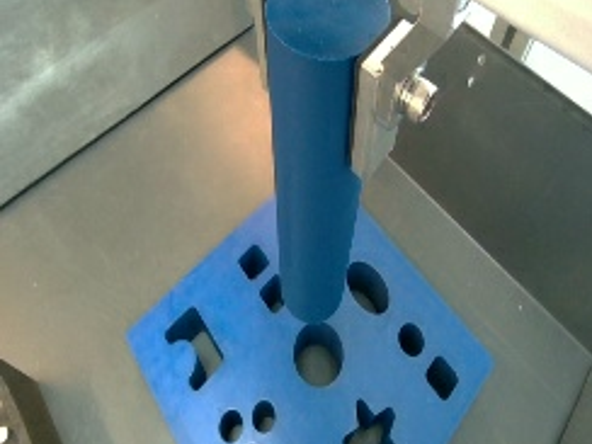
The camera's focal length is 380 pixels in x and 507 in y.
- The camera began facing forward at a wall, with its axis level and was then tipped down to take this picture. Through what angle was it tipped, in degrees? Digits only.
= 60
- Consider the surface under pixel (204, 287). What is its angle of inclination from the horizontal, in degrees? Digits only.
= 0
